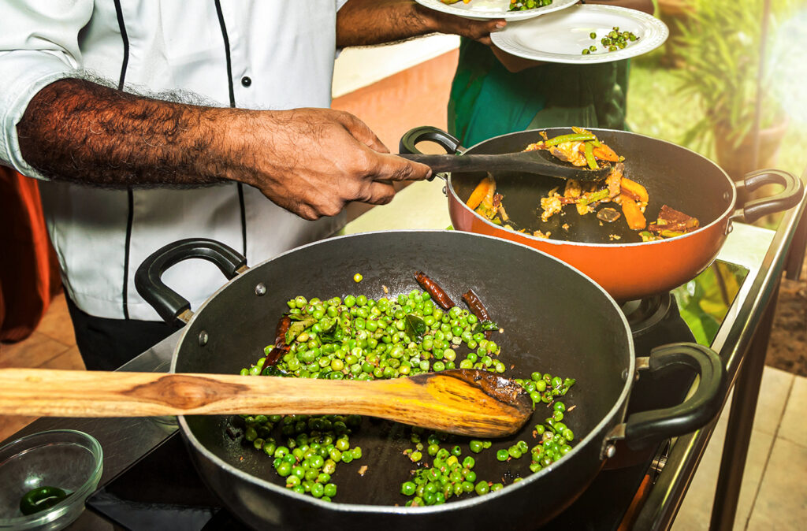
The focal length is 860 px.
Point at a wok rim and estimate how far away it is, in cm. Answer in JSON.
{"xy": [412, 510], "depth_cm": 60.5}
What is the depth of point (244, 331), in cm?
86.1
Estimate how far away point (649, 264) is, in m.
0.840
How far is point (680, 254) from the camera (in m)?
0.847
